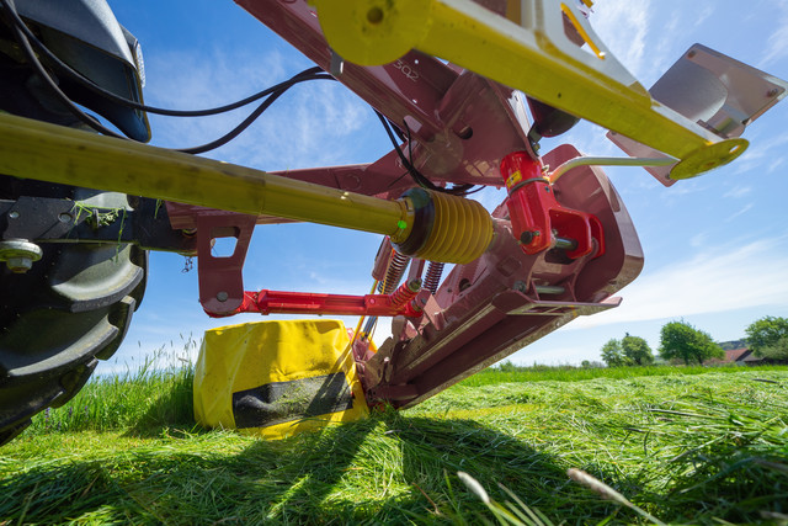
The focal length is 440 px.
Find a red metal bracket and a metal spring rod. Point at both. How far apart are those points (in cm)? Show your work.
Red metal bracket: pixel (329, 303), depth ≈ 169.6 cm
Metal spring rod: pixel (389, 282), depth ≈ 178.9 cm
Offset in the image plane ≈ 24.2 cm
Depth offset = 178.9 − 169.6 = 9.3 cm
Straight-line distance = √(offset in the image plane² + depth offset²) = √(24.2² + 9.3²) = 25.9 cm
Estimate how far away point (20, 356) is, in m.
1.081
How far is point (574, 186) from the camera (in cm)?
129.0
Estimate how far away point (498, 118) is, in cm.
113.1
